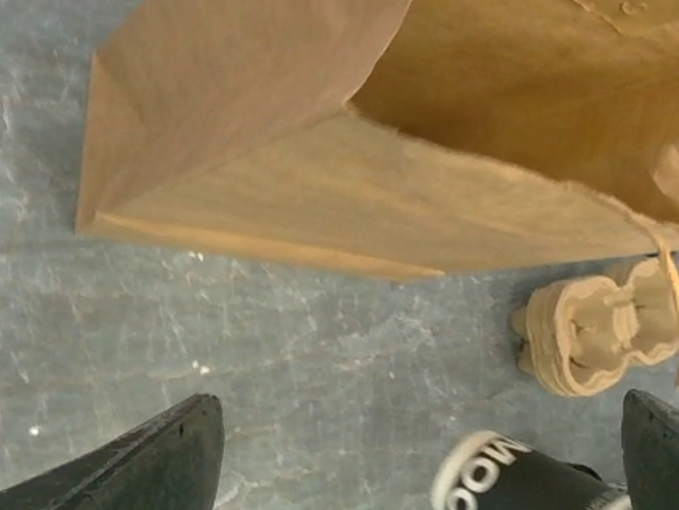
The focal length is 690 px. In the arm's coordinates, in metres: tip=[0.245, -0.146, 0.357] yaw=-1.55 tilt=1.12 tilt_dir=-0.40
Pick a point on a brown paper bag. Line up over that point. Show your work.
Brown paper bag: at (373, 40)
Going straight down, the gripper lands at: (54, 391)
Offset right in the picture ≈ 0.024 m
Offset up in the picture ≈ 0.110 m
Picture right, in the arm's axes = (cos(yaw), sin(yaw)) = (cos(-1.55), sin(-1.55)) = (0.021, -1.000)
Picture up, in the arm's axes = (-sin(yaw), cos(yaw)) = (1.000, 0.021)
Move = offset right * picture right + offset up * picture up = 0.024 * (0.021, -1.000) + 0.110 * (1.000, 0.021) = (0.111, -0.022) m
New position = tip + move = (0.245, -0.146) + (0.111, -0.022) = (0.356, -0.168) m
Distance to move = sqrt(0.111^2 + (-0.022)^2) = 0.113 m
Lined up before moving (within 0.02 m)? 0.113 >= 0.02, so no
